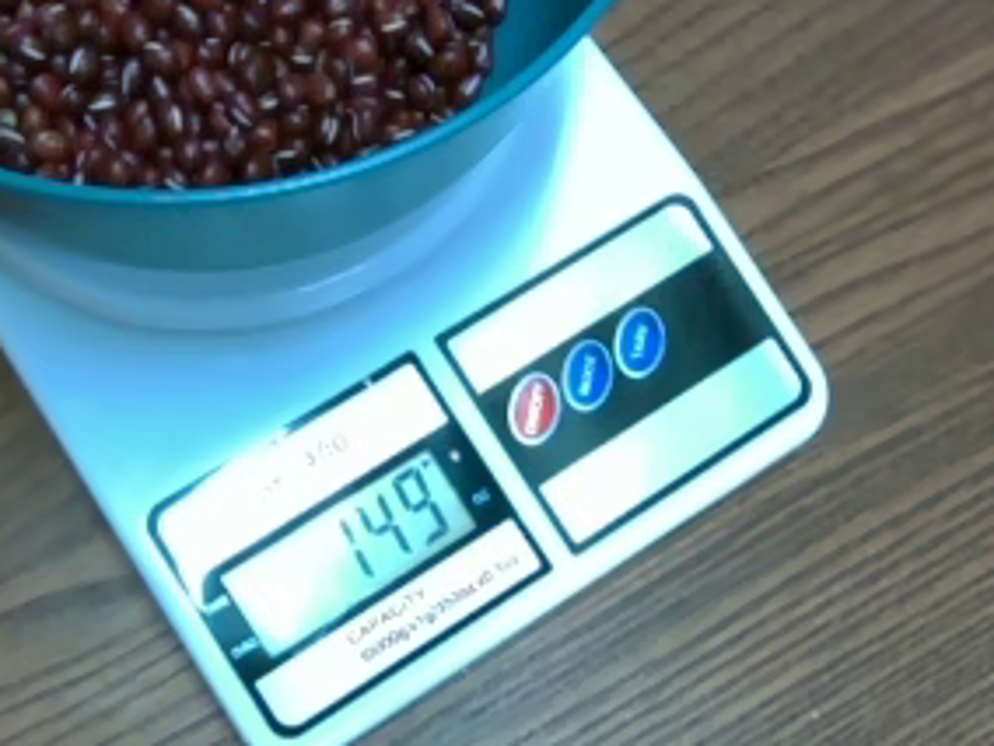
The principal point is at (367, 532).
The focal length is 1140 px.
Operator: What are the coordinates, in cm, of the display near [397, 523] in a camera-centered frame with axes x right, y down, z forward?
Robot: (0.6, -0.2, 24.2)
